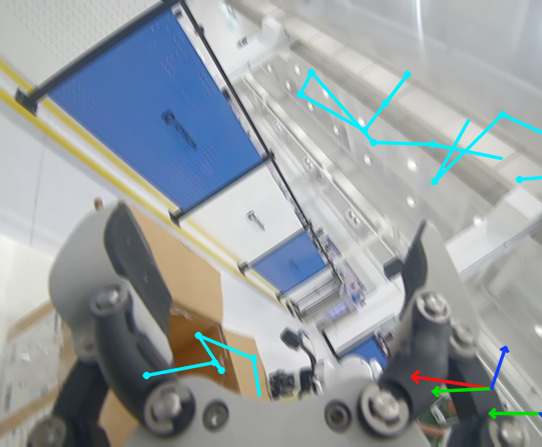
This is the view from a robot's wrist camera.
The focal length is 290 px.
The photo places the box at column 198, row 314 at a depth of 1.8 ft.
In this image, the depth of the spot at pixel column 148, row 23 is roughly 5.6 ft.
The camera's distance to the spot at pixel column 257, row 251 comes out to 12.8 ft.
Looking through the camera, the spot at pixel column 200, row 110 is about 7.3 ft away.
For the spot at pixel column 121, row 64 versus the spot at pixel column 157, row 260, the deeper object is the spot at pixel column 121, row 64.
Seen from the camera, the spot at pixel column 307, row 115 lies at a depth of 25.2 ft.
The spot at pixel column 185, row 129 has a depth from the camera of 7.5 ft.
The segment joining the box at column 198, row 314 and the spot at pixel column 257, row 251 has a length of 11.0 ft.
